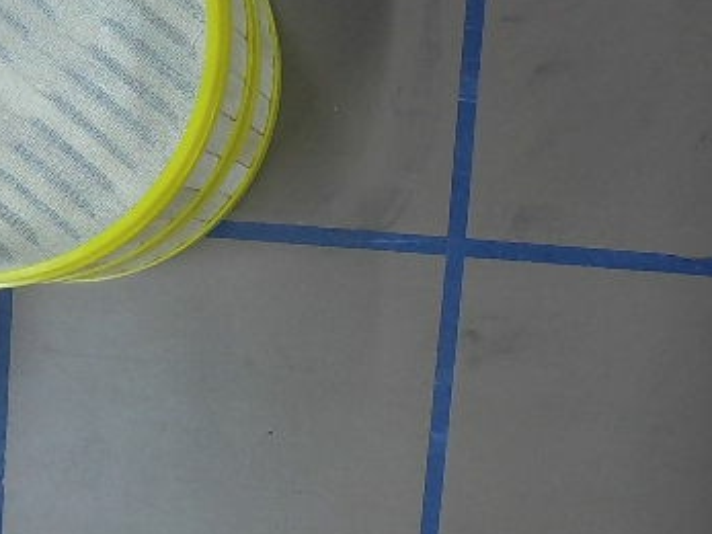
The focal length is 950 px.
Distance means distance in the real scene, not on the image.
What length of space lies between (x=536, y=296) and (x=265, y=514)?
19.2 centimetres

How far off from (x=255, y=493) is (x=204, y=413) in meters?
0.053

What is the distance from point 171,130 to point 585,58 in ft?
0.719

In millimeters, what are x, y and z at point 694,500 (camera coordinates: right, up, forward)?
(185, -127, 503)

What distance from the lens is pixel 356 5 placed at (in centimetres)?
50.8

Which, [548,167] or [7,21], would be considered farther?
[548,167]

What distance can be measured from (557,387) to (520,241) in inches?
3.21

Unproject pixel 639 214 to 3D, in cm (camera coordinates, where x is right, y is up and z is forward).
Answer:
(15.0, 2.8, 50.0)

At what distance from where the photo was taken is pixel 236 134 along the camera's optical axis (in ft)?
1.447

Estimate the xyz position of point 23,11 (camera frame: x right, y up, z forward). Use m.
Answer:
(-0.146, 0.112, 0.433)

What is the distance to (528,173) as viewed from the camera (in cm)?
50.4

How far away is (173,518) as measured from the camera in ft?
1.727

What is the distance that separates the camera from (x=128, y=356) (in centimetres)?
52.5

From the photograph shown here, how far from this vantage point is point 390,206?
1.675 feet

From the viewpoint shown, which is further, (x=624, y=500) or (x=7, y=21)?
(x=624, y=500)

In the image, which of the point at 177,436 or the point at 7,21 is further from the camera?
the point at 177,436

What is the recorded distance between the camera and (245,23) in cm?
43.0

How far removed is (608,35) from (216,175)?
0.715ft

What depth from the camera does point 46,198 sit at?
0.435 metres

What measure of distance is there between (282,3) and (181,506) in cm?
27.8

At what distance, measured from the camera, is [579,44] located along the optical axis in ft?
1.639
